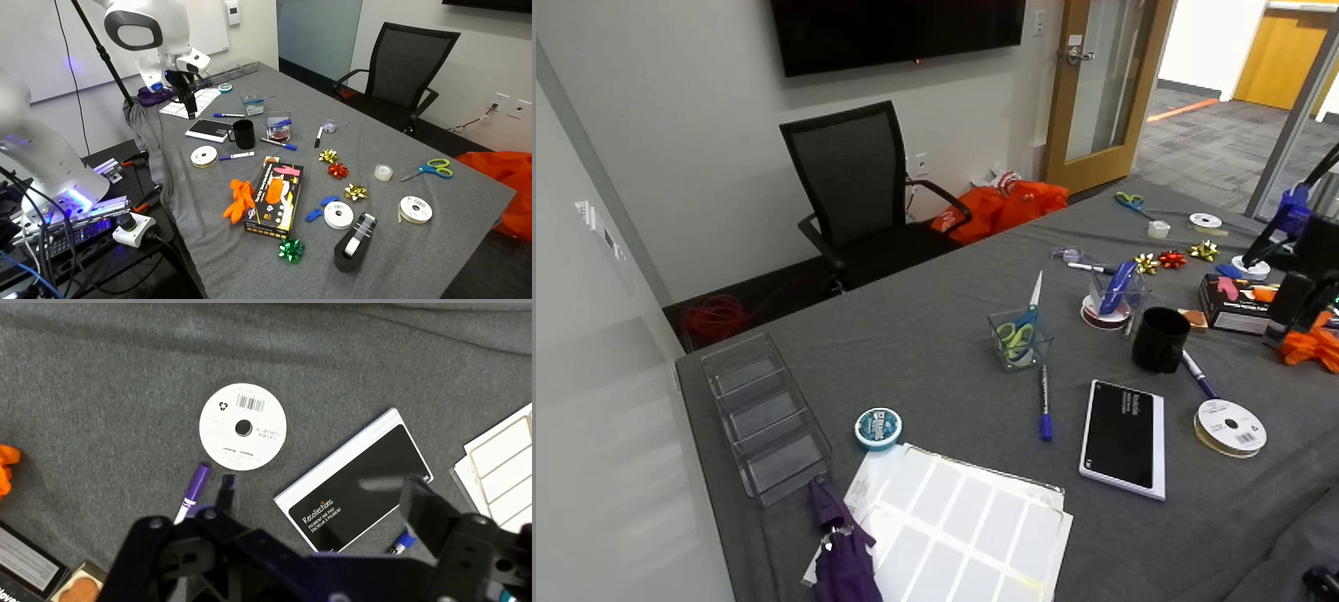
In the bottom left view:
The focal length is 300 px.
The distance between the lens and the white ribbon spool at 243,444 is 14.1in.
